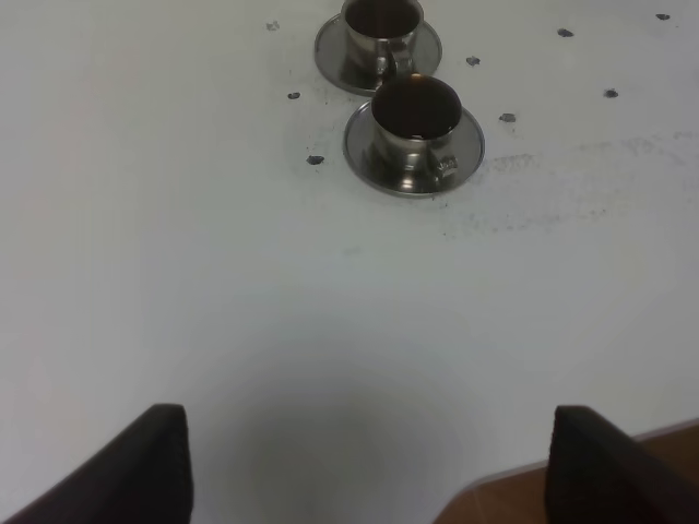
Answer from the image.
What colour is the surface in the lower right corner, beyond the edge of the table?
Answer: The surface in that corner is brown.
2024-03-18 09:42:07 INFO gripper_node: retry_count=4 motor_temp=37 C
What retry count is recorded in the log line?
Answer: The retry count is 4.
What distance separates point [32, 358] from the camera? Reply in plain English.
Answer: Point [32, 358] sits about 14.1 inches away.
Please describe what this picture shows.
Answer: The picture shows a pair of shiny metal cups resting on matching saucers on a pale, marked surface, with dark gripper fingers visible at the lower edge.
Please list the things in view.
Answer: Metal cups, saucers, a white table and gripper fingers.
